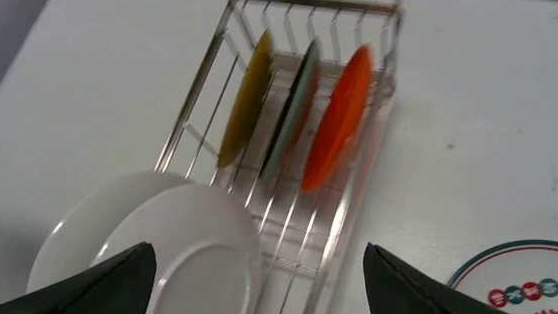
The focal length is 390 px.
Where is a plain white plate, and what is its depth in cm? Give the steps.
Pixel: (68, 251)
Endpoints: (28, 282), (156, 173)
Size in the image = √((156 - 28)² + (282 - 173)²) = 168 px
Actual size ≈ 12.5 cm
Depth = focal length × actual size / size in the image = 390 × 12.5 / 168 = 29.0 cm
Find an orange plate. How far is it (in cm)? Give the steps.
Pixel: (345, 110)
Endpoints: (314, 189), (369, 49)
Size in the image = √((369 - 314)² + (189 - 49)²) = 150 px
Actual size ≈ 12.7 cm
Depth = focal length × actual size / size in the image = 390 × 12.7 / 150 = 33.0 cm
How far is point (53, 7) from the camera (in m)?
0.679
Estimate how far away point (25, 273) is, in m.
0.541
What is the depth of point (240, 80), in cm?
54.5
